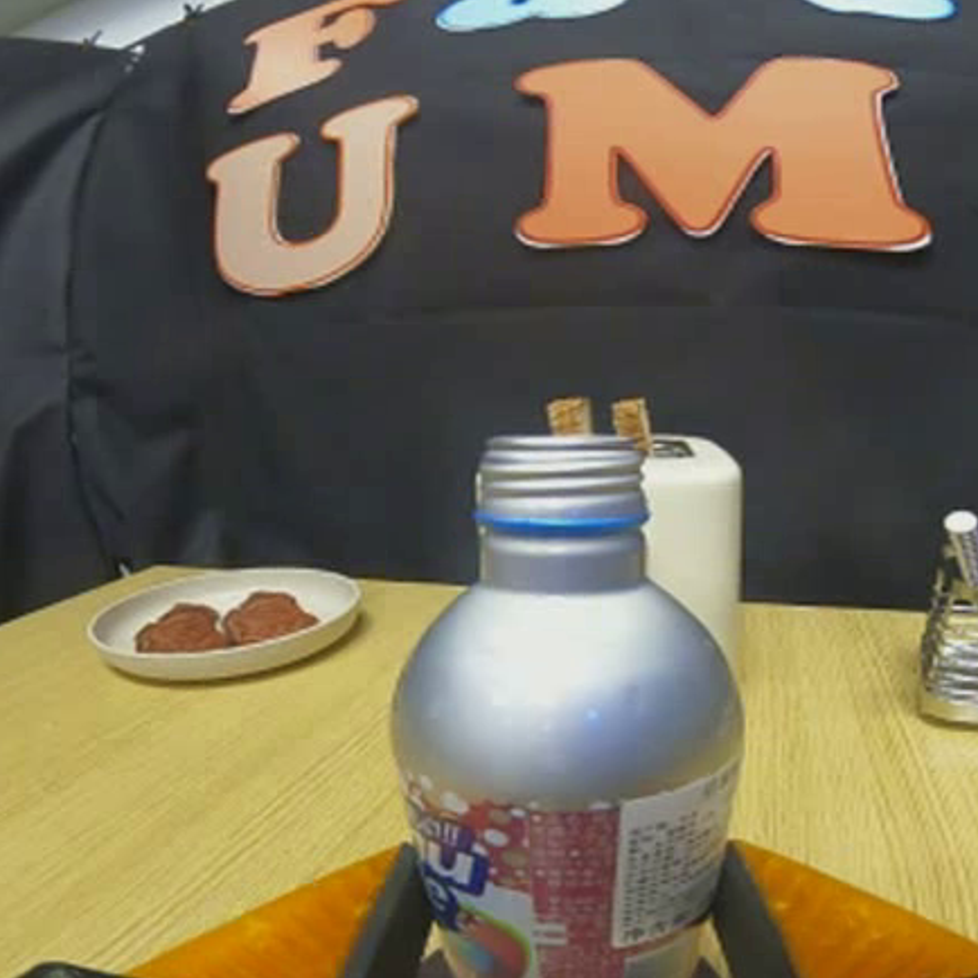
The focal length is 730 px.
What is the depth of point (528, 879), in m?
0.113
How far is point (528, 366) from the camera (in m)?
0.637
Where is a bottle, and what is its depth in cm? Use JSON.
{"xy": [564, 708], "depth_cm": 10.8}
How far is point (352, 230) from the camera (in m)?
0.653
